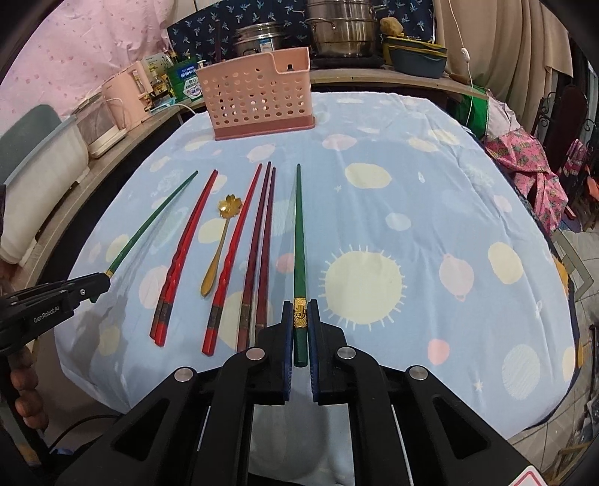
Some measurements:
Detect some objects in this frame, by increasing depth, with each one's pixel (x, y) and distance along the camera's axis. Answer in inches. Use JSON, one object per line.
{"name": "red chopstick", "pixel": [209, 345], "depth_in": 5.9}
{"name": "dark red chopstick", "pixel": [242, 343], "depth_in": 5.9}
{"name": "dark red chopstick", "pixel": [261, 317], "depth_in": 6.4}
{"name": "red chopstick", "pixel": [161, 320], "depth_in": 6.6}
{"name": "gold flower spoon", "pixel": [228, 208], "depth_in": 9.3}
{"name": "pink plastic basket", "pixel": [264, 93], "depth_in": 12.0}

